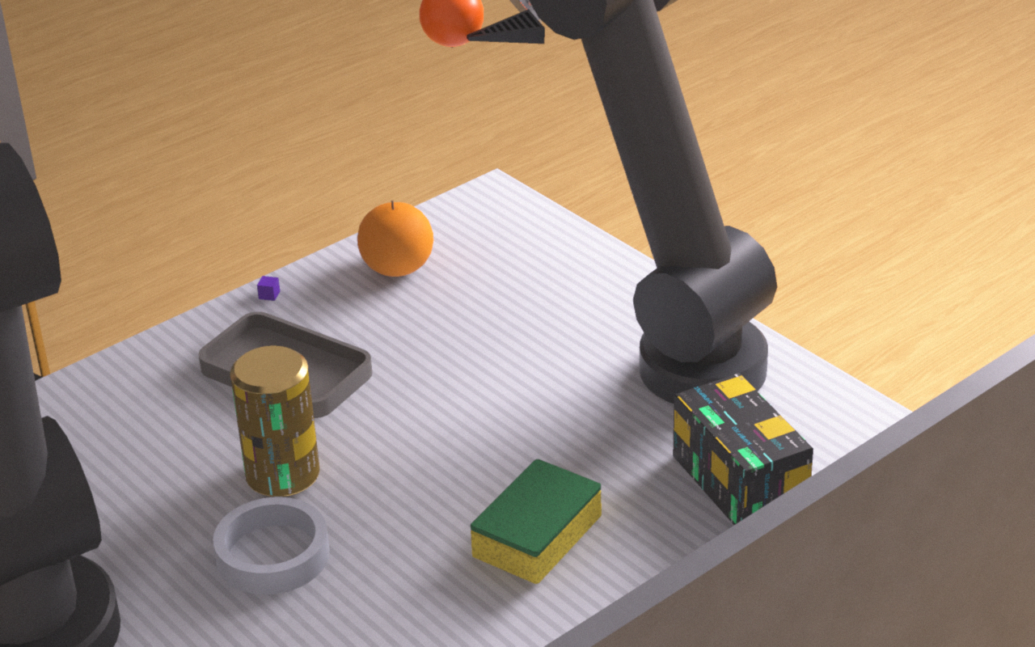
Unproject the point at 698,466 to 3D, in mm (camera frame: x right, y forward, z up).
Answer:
(157, 1666, -124)

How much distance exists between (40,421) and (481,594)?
39.0 cm

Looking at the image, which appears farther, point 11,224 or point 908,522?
point 908,522

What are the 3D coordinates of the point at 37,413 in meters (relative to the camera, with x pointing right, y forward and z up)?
(-0.351, 1.404, -0.066)

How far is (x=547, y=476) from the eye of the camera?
163.7 centimetres

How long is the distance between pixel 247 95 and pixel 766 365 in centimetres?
220.4

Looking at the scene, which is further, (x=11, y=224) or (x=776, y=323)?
(x=776, y=323)

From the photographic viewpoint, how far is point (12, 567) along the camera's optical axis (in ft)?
4.716

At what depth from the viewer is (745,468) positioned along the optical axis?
5.200 feet

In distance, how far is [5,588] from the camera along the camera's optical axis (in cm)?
146.1

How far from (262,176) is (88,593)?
205.5 cm

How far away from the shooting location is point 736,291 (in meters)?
1.719

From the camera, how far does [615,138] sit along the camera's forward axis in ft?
5.559

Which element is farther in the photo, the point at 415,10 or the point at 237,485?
the point at 415,10

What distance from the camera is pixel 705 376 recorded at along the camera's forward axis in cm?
174.8

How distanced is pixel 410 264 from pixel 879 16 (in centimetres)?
229.8

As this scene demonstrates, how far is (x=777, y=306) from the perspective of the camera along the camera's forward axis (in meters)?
3.144
